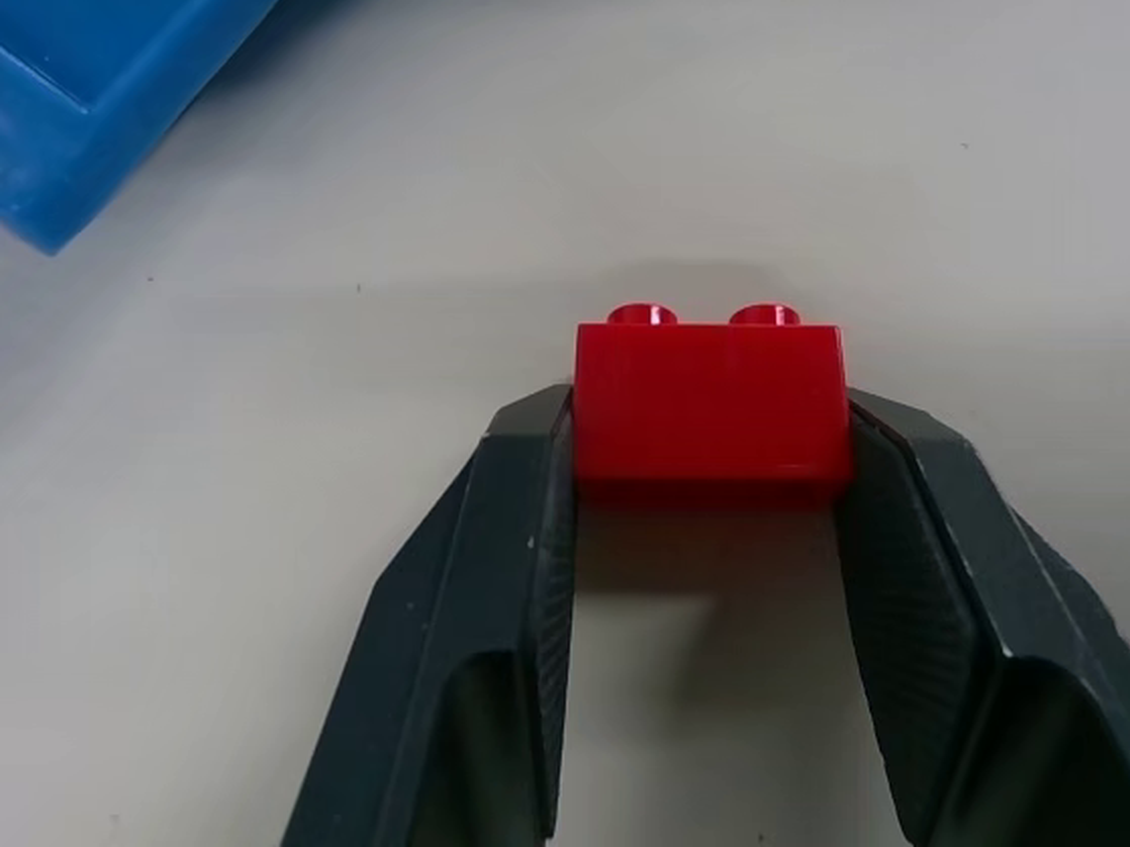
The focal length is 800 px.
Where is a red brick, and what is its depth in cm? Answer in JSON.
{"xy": [712, 401], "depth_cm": 9.3}
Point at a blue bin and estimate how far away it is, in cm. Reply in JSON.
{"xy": [140, 21], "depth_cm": 9.5}
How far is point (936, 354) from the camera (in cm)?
9.8
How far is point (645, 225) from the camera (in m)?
0.113
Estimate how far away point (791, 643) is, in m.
0.088
